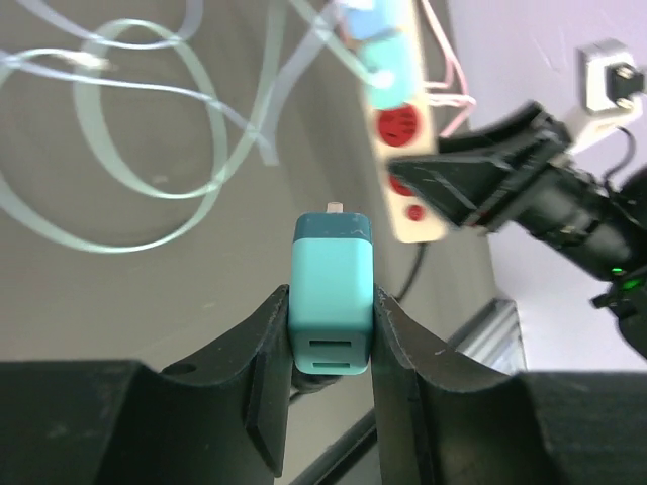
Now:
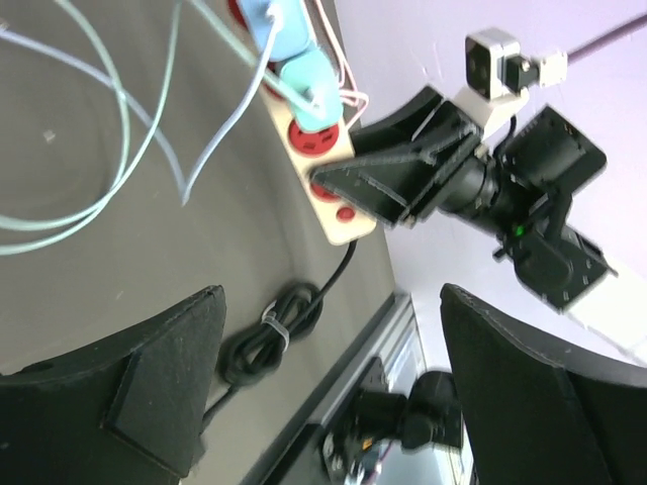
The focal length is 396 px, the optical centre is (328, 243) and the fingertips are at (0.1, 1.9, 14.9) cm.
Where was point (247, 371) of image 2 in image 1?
[313, 378]
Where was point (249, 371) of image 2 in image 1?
[312, 379]
